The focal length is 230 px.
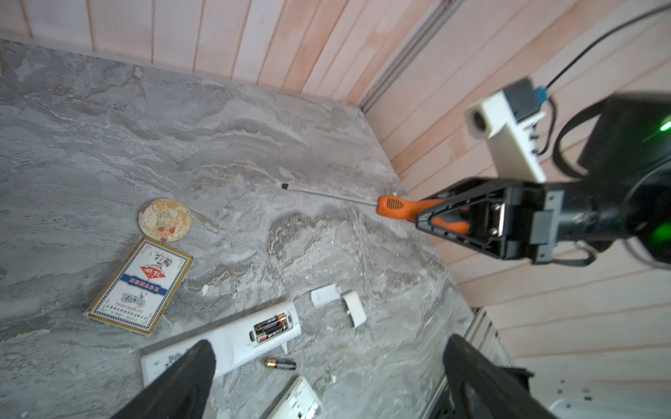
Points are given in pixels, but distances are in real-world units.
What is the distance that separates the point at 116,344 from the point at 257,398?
165 mm

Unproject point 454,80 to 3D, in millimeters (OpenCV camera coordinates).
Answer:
(355, -357, 662)

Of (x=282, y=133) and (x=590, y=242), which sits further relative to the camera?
(x=282, y=133)

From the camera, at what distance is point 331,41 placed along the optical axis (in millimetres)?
580

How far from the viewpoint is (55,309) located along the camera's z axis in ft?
0.75

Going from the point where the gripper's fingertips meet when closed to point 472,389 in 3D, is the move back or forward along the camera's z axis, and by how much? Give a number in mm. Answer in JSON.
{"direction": "back", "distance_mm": 17}

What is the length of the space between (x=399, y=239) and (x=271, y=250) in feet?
1.17

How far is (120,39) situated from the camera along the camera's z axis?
386mm

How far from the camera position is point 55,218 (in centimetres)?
25.6

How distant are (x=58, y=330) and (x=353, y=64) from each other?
75.7cm

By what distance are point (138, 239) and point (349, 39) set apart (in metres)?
0.61

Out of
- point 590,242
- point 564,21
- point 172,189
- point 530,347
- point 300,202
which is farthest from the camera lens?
point 530,347

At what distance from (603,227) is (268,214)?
41.2 cm

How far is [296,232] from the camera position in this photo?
0.43 meters

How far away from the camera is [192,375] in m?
0.08

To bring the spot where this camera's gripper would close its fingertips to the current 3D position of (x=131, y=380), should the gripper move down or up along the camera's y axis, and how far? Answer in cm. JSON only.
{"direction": "down", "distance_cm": 10.4}

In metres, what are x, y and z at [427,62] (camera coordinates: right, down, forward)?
(0.296, -0.427, 0.697)

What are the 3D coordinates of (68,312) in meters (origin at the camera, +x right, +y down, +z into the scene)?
(-0.258, 0.089, 0.232)

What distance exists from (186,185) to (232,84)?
264 millimetres

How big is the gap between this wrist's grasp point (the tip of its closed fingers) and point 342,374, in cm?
33.0

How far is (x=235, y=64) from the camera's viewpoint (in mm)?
514

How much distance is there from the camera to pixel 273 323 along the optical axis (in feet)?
1.06

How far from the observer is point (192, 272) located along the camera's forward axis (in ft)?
1.01

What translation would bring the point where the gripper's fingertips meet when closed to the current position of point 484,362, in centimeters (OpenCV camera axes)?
(5.1, -0.7, -1.9)

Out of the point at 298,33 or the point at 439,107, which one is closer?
the point at 298,33

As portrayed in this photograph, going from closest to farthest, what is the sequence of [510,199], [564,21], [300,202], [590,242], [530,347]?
[510,199] < [590,242] < [300,202] < [564,21] < [530,347]
